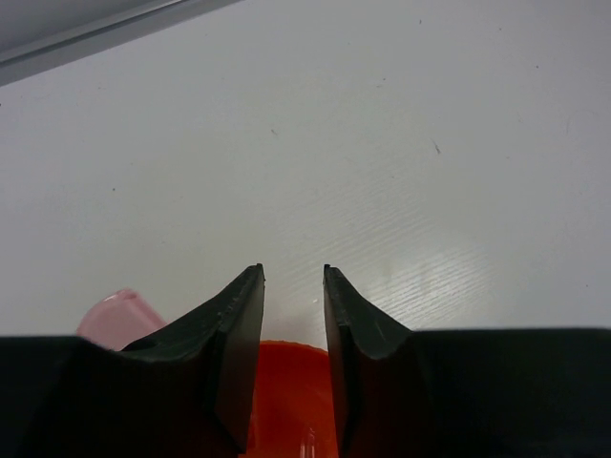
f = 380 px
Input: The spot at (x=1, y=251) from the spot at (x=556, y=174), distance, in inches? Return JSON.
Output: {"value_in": 16.9}
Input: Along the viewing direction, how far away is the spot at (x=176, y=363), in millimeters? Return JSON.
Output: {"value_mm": 58}
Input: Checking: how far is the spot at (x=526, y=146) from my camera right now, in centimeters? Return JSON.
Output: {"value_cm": 30.3}
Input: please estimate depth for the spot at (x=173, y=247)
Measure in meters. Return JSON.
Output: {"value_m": 0.276}
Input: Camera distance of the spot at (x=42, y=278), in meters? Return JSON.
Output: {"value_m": 0.269}
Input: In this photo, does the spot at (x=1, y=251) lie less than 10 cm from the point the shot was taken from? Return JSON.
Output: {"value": false}
